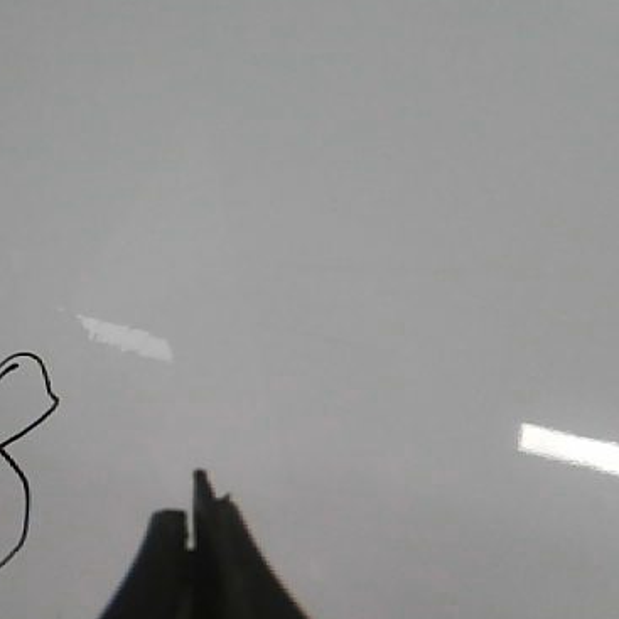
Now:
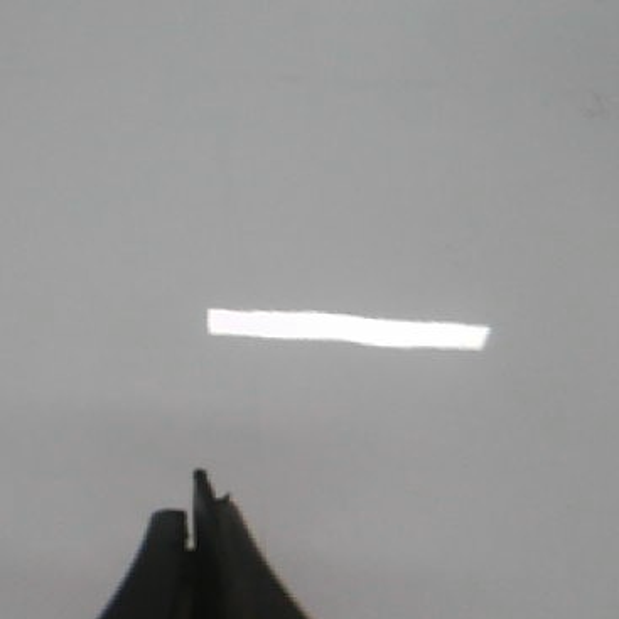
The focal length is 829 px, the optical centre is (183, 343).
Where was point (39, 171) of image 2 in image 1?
[450, 362]
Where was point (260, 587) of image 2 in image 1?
on the gripper
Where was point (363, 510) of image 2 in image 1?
out of view
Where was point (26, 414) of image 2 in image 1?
[399, 590]
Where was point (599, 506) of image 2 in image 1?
out of view
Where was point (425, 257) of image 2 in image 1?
out of view
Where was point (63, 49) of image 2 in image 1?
[494, 252]
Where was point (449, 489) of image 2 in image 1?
out of view
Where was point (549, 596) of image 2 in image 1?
out of view
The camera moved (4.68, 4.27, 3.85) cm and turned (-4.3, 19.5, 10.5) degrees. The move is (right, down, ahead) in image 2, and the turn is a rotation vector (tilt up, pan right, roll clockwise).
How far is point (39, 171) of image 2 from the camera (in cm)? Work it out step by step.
Same point in image 1: (450, 362)
Lens distortion: small
Without the rotation = (450, 362) rotated by (4.3, -19.5, -10.5) degrees = (154, 279)
Disparity in x = 154 - 39 = 115 px
Pixels from centre = 154 - 183 = -29 px
Depth = (focal length * move right - pixels from centre * move ahead) / disparity = (829 * 4.68 - (-29) * 3.85) / 115 = (3879.72 - (-111.65)) / 115 = 3991.37 / 115 = 34.7 cm
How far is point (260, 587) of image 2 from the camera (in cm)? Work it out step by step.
Same point in image 1: it moves with the camera, so can't triangulate
Estimated depth ~ 8.9 cm
